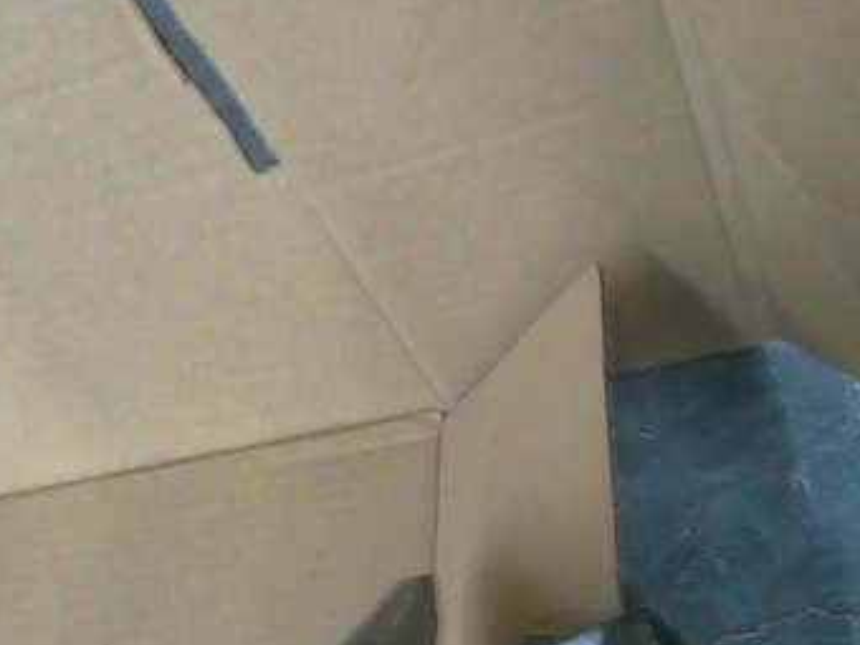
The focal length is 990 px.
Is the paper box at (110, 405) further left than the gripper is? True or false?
True.

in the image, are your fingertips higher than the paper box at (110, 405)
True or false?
False.

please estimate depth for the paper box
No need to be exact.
19 centimetres.

